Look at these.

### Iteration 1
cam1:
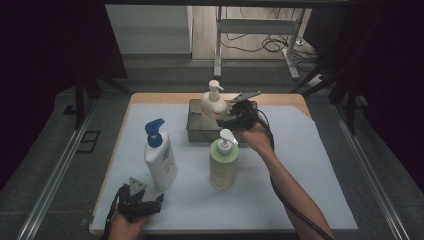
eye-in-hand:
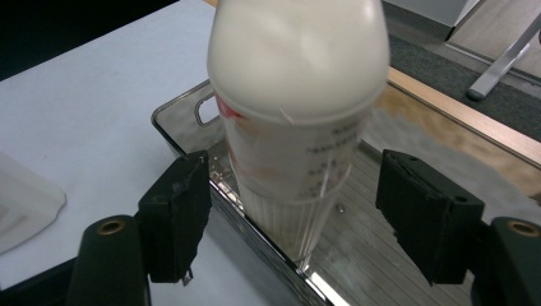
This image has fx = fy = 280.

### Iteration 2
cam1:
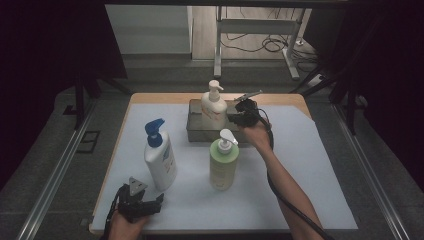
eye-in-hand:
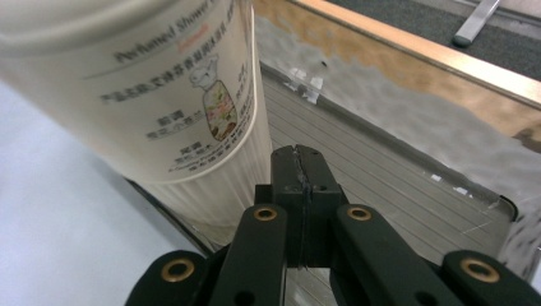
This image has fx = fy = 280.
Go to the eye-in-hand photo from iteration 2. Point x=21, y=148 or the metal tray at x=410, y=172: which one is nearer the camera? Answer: The nearer one is the metal tray at x=410, y=172.
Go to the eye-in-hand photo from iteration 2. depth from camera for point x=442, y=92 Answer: I'd estimate 16.2cm.
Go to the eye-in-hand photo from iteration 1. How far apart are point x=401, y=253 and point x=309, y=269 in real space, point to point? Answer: They're about 7.3cm apart.
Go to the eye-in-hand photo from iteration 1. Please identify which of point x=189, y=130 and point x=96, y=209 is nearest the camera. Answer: That's point x=189, y=130.
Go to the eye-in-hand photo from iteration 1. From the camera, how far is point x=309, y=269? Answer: 21.0cm.
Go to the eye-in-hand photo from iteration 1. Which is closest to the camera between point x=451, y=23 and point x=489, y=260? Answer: Point x=489, y=260 is closest.
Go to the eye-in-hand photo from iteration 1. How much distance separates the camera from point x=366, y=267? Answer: Point x=366, y=267 sits about 20.9cm away.
